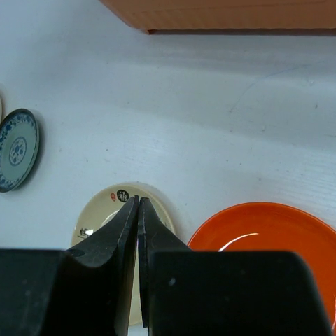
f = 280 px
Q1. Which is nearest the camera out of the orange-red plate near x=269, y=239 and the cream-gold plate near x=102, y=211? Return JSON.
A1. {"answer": "orange-red plate"}

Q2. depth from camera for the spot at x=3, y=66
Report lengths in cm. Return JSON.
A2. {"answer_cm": 58.3}

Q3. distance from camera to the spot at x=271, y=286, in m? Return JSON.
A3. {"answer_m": 0.032}

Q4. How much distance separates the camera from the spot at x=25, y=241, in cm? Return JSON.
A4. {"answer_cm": 41.2}

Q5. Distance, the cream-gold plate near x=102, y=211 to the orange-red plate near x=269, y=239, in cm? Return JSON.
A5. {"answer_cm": 19.5}

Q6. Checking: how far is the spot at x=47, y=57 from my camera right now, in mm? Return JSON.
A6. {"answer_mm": 494}

